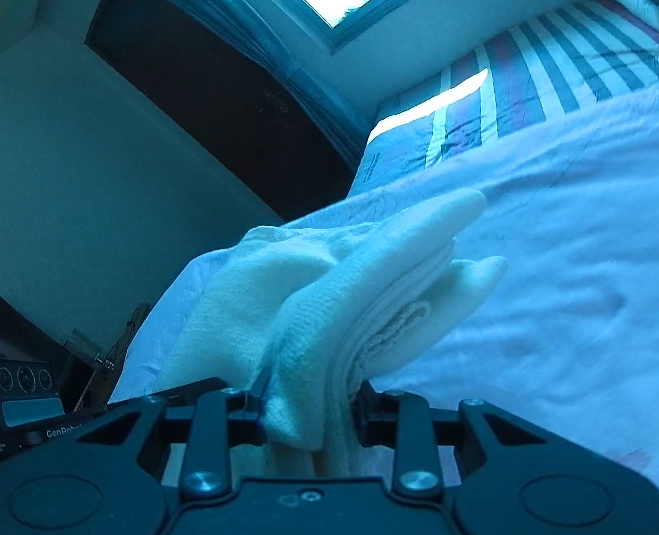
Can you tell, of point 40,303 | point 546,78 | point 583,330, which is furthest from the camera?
point 40,303

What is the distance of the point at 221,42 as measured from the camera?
1.75 metres

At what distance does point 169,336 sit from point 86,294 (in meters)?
1.58

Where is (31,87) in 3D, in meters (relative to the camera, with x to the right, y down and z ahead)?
(-2.018, -1.305, 1.653)

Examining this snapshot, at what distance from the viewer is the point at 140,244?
2.11 meters

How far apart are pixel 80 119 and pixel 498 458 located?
2.73 metres

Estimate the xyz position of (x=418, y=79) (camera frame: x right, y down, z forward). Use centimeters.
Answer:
(46.3, -97.0, 167.0)

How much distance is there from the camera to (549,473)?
0.186 feet

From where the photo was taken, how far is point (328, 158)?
218.7cm

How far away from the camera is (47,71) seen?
5.710 feet

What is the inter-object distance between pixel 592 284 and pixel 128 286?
7.506 ft

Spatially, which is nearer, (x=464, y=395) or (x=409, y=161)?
(x=464, y=395)

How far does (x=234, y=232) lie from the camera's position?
2589 millimetres

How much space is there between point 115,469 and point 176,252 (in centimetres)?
242.1

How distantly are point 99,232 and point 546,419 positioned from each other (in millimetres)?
2350

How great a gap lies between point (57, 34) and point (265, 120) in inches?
76.39

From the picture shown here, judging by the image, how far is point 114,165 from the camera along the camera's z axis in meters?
2.06

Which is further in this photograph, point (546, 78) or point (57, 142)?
point (57, 142)

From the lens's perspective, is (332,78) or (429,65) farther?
(332,78)

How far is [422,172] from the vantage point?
421 mm

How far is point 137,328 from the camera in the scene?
1.80 meters

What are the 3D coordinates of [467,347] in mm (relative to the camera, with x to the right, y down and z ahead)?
(94, 53, 231)

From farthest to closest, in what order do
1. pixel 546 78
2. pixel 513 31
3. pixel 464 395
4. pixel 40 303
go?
pixel 40 303 > pixel 513 31 > pixel 546 78 > pixel 464 395
